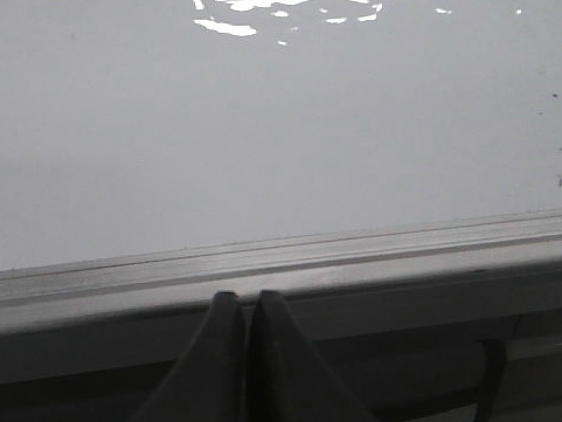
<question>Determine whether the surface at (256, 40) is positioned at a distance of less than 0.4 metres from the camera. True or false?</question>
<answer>True</answer>
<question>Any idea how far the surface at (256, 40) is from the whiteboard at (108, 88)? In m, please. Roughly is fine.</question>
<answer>0.06 metres</answer>
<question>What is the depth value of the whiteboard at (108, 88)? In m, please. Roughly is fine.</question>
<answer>0.19 metres</answer>
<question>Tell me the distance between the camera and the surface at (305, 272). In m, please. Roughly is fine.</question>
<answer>0.19 metres</answer>
